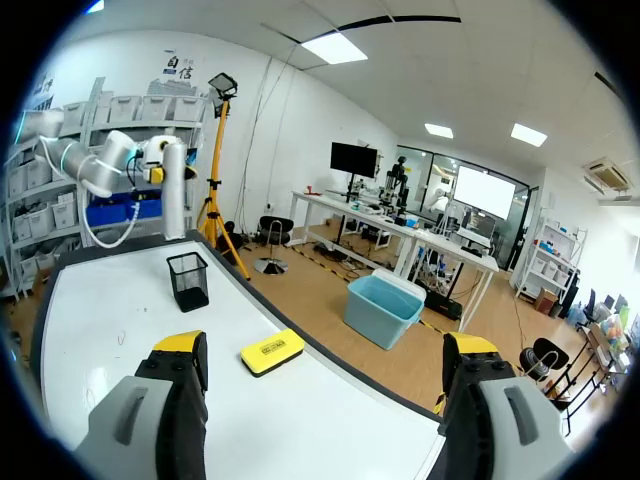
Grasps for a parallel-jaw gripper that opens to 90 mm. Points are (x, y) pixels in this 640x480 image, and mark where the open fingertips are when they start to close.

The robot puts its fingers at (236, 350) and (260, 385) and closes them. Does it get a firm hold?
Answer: No

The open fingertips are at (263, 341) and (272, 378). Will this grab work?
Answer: Yes

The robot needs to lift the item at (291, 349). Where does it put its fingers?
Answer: [[239, 349], [278, 379]]

